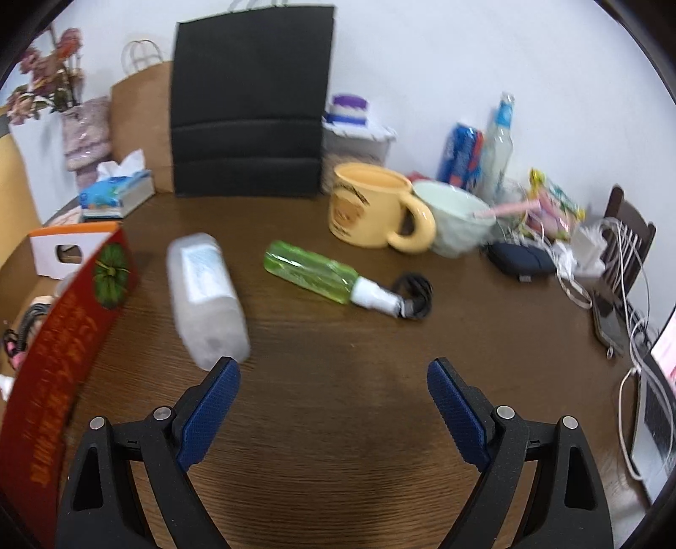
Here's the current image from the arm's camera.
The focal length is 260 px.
From where the picture was taken, pixel <259, 244> is about 28.6 centimeters away.
From where the picture was taken, pixel <336, 470> is about 12.7 centimeters away.
From where the picture was taken, pixel <163, 112> is about 30.4 centimeters away.
From where the picture was taken, pixel <210, 256> is about 15.9 centimeters away.
From where the picture was taken, pixel <440, 180> is about 46.2 centimeters away.
